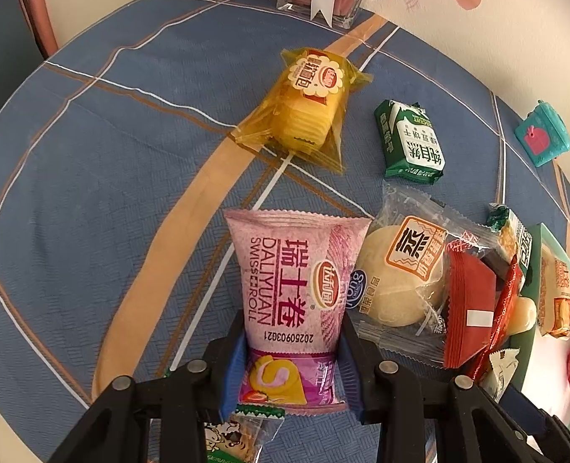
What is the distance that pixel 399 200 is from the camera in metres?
0.138

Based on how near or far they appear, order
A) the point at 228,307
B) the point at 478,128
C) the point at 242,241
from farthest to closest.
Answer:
the point at 478,128 → the point at 228,307 → the point at 242,241

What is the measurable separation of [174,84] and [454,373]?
1.037ft

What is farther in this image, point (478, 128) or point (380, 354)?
point (478, 128)

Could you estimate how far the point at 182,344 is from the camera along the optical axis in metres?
0.122

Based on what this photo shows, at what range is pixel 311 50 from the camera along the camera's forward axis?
0.484 feet

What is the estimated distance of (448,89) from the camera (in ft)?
0.797

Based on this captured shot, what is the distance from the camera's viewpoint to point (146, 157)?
154 millimetres

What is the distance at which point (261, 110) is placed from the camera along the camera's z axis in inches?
5.59

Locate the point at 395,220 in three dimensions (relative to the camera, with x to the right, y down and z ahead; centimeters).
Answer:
(5.8, -0.6, 12.6)

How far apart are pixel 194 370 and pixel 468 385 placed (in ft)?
0.292

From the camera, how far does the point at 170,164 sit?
0.155m

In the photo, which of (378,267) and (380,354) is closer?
(380,354)

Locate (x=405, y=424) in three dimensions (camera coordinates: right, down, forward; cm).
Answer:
(3.0, 4.8, 4.6)

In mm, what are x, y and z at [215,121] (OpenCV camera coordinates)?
(-50, -81, 171)

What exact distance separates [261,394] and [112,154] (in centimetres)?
18.2

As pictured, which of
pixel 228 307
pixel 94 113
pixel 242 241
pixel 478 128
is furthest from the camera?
pixel 478 128

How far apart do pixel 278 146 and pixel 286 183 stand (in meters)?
0.024

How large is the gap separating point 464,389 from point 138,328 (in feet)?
0.504

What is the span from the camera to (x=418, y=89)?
0.742ft

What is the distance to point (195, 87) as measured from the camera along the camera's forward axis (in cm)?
18.2

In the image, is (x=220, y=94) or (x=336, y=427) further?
(x=220, y=94)

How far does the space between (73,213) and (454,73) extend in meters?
0.479
